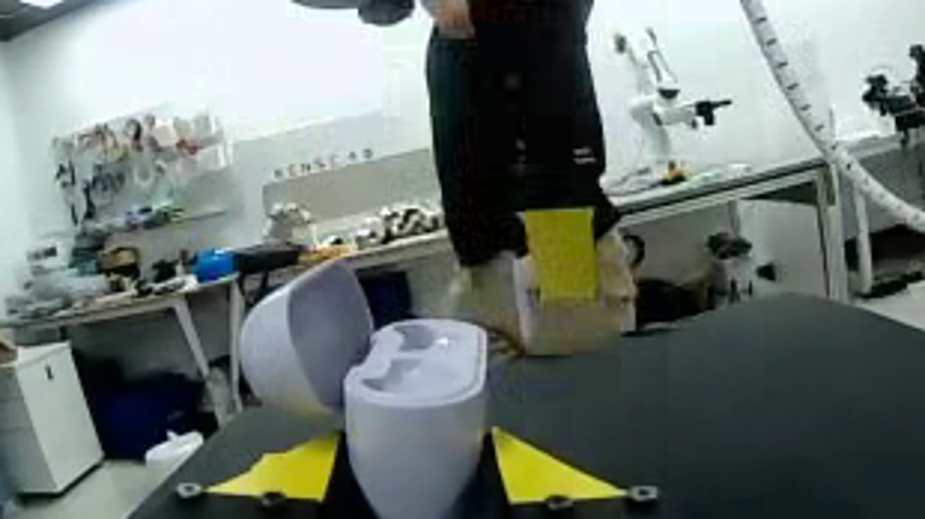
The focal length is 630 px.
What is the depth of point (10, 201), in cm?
322.4
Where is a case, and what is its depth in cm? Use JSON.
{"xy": [413, 428], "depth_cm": 10.2}
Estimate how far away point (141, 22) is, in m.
3.311
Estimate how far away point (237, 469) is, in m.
0.519
